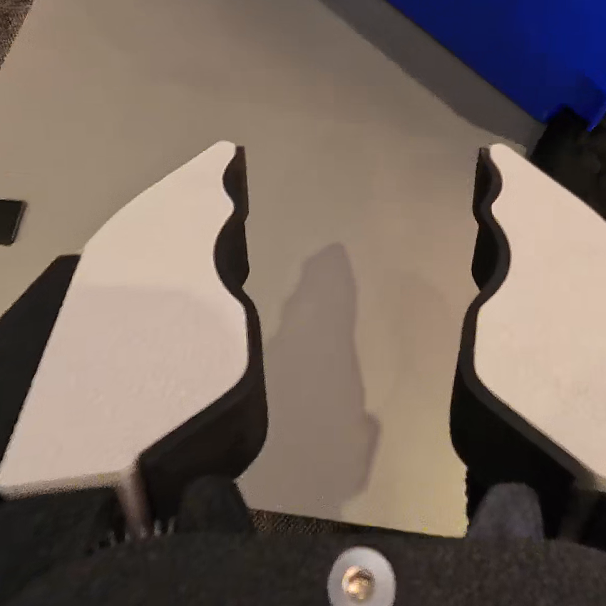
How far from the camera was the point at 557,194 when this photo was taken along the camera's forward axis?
10.2 centimetres

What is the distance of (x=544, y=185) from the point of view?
104 millimetres

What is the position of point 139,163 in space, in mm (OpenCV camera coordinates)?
(-73, -67, 262)

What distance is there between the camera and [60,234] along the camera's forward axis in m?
0.256

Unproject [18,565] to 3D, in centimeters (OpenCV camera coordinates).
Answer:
(-2.6, 2.3, 6.4)

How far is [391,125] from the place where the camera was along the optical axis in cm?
26.0

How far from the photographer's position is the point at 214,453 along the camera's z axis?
0.077 m

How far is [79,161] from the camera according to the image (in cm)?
26.4

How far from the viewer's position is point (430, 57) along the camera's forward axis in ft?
0.876

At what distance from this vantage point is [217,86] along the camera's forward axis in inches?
10.60

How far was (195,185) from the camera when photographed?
0.109 m
